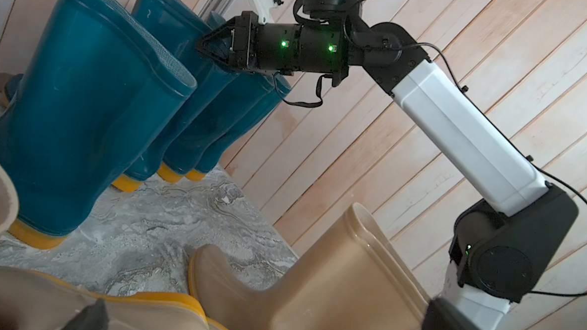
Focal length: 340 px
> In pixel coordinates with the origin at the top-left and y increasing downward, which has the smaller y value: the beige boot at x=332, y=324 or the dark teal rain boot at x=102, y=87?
The dark teal rain boot
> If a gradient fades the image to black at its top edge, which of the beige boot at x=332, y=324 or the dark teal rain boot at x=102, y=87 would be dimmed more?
The dark teal rain boot
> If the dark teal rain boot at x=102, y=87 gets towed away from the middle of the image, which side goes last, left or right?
Right
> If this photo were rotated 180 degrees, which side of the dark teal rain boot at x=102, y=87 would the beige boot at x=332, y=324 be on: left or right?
Left
